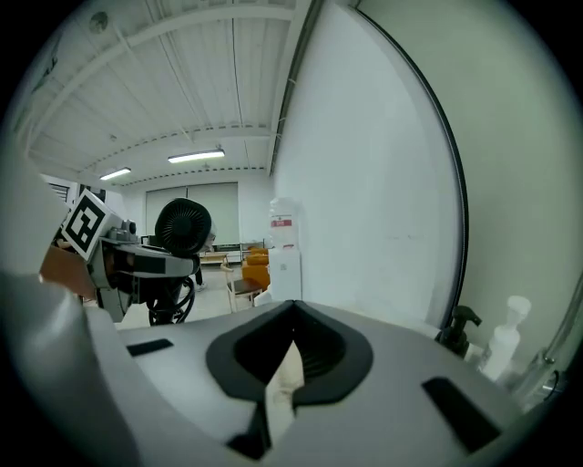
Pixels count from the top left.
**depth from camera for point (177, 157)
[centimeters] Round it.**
211 centimetres, roughly.

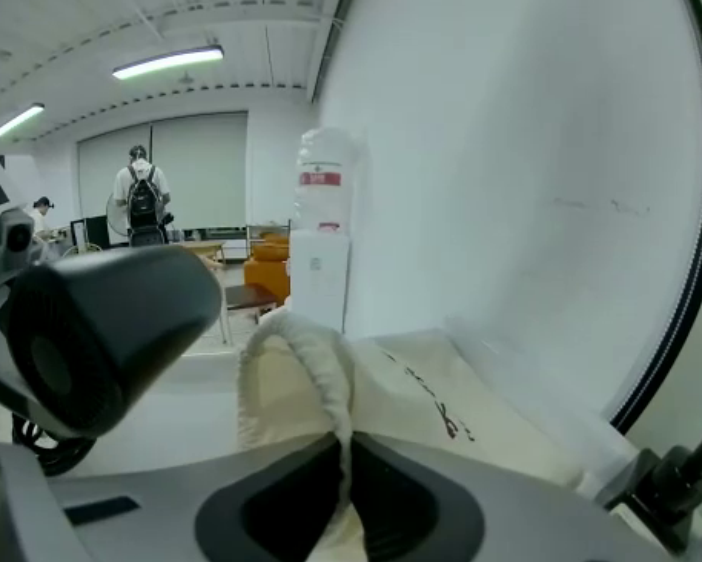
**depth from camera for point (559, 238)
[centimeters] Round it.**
22 centimetres, roughly.

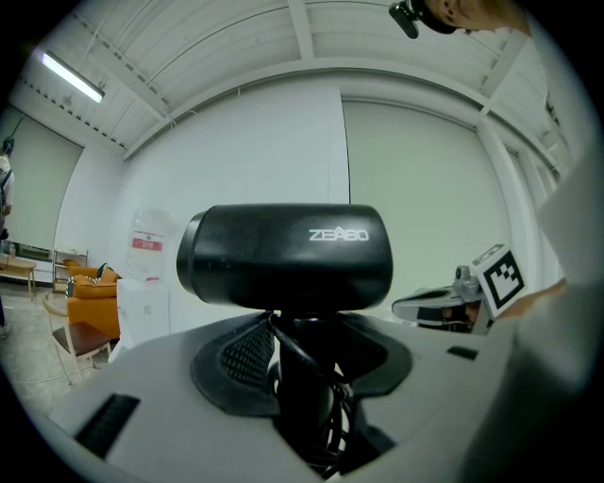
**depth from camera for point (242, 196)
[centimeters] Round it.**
75 centimetres, roughly.

